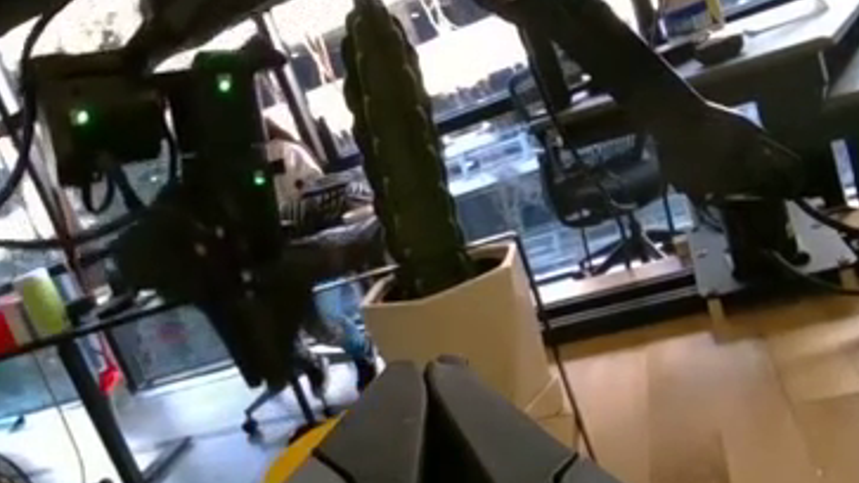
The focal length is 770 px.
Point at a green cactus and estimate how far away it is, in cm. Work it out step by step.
Position in the image: (396, 133)
Opposite edges: (363, 152), (436, 133)
Span in pixels = sqrt((436 - 363)^2 + (152 - 133)^2) = 75 px
Physical span ≈ 5.8 cm
Depth = focal length * physical span / span in pixels = 770 * 5.8 / 75 = 59.5 cm
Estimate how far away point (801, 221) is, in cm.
71.4
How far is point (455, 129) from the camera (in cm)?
331.6
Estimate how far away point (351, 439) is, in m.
0.08
